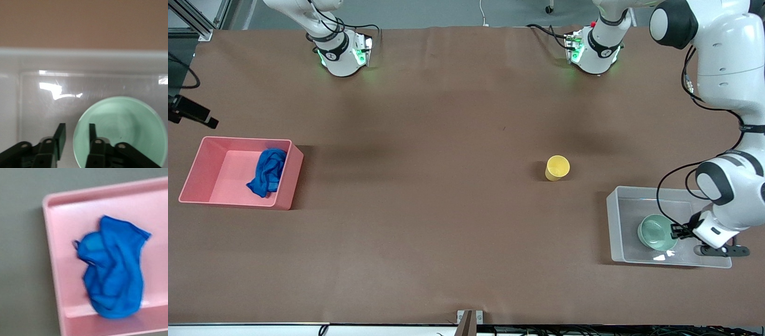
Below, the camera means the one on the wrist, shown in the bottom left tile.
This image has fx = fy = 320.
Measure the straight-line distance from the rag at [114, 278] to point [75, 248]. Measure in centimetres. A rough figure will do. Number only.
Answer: 9
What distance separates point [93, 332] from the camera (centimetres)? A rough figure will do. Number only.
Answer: 57
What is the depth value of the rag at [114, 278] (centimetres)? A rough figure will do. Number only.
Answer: 60
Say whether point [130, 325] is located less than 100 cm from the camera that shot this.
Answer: yes
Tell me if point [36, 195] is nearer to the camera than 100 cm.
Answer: yes
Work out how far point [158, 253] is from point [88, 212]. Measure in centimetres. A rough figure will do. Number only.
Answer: 15
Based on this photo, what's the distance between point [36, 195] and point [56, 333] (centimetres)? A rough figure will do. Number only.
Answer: 27
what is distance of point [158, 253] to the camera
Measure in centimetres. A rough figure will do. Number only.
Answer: 64
